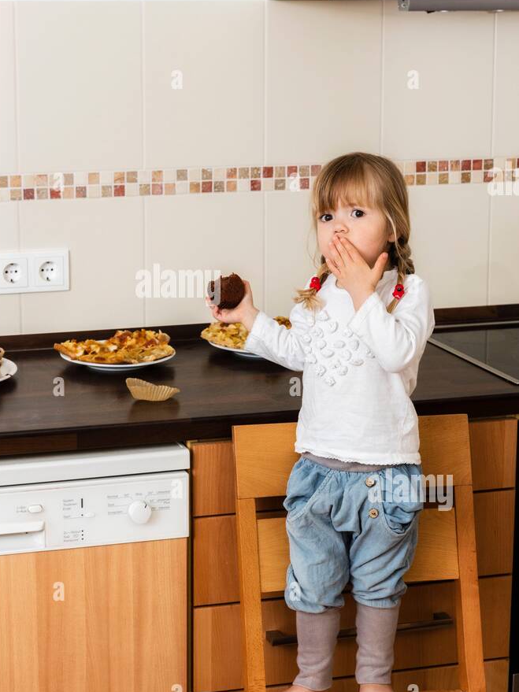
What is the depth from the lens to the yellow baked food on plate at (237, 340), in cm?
227.5
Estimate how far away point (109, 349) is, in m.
2.14
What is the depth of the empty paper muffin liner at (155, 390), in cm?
193.8
